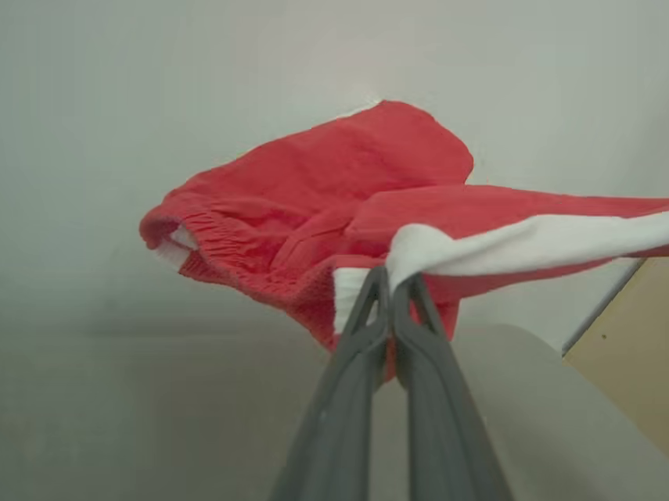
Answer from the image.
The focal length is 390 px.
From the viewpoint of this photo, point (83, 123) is thirty-one centimetres away.
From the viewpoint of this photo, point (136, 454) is twenty-five centimetres away.
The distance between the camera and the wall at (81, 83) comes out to thirty centimetres.
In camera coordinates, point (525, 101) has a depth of forty-nine centimetres.
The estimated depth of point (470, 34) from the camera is forty-one centimetres.
